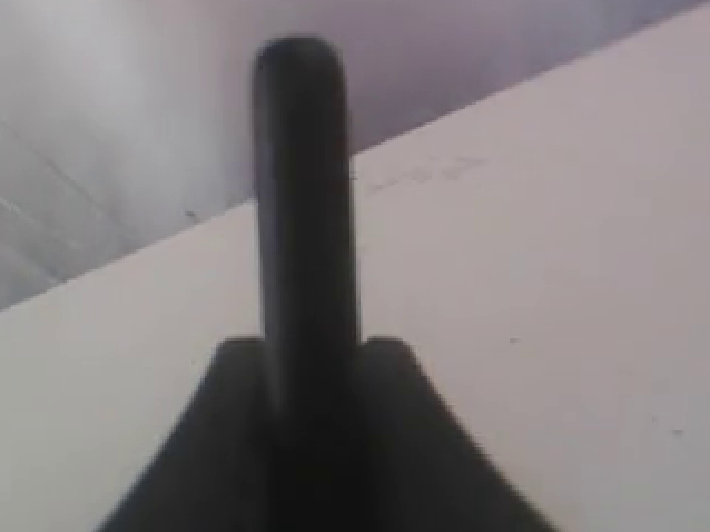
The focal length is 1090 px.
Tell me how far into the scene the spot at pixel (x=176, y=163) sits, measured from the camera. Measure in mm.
Around 679 mm.
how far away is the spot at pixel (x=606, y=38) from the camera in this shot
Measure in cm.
Around 62.0 cm.
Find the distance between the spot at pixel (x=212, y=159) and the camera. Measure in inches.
Around 26.7 in.
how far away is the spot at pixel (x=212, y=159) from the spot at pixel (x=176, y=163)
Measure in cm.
Around 2.3 cm.
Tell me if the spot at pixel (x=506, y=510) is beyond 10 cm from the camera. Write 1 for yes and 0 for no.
0
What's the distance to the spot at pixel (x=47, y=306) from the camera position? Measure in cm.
Around 62.3 cm.
